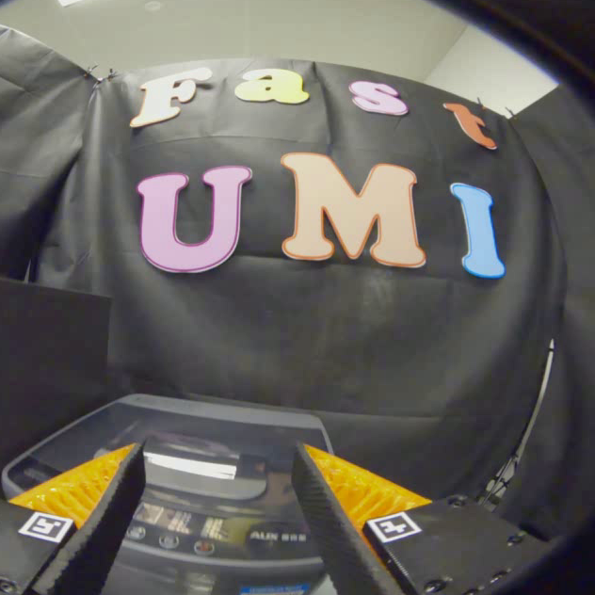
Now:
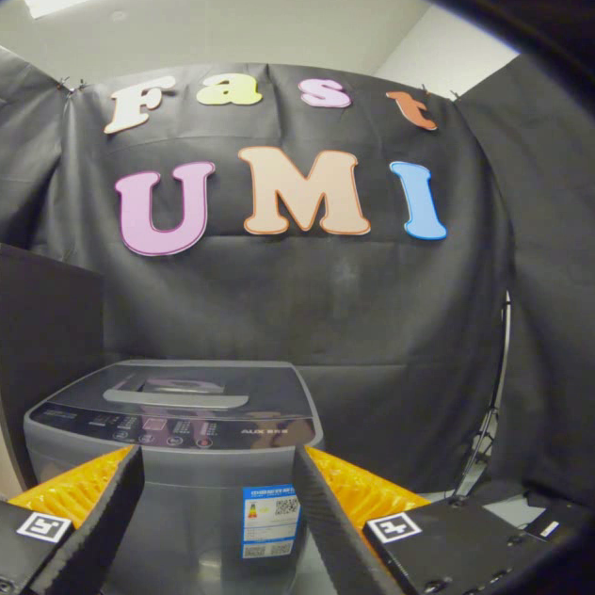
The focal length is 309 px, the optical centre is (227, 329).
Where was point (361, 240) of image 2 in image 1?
[413, 274]
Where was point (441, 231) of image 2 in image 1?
[499, 269]
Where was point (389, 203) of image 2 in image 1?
[447, 232]
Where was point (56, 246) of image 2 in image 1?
[69, 250]
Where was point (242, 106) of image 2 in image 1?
[286, 105]
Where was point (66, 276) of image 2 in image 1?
[56, 302]
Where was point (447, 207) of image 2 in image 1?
[507, 241]
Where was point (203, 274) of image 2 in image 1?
[230, 299]
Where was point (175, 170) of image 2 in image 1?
[206, 174]
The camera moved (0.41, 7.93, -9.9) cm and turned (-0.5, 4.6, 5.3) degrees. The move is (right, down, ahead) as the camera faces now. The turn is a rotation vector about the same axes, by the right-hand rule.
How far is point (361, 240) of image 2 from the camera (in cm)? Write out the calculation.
In image 1: (413, 274)
Lens distortion: too large to triangulate
Depth ~ 70.7 cm
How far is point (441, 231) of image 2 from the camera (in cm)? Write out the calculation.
In image 1: (499, 269)
Lens distortion: too large to triangulate
Depth ~ 65.8 cm
